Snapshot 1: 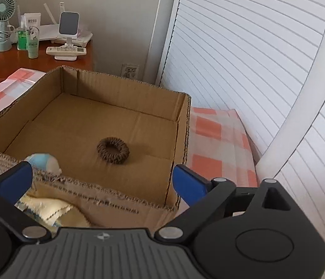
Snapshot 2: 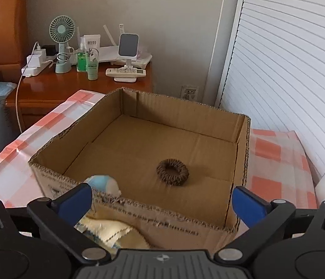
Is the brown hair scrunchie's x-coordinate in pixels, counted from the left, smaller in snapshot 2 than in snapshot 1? no
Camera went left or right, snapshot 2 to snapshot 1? right
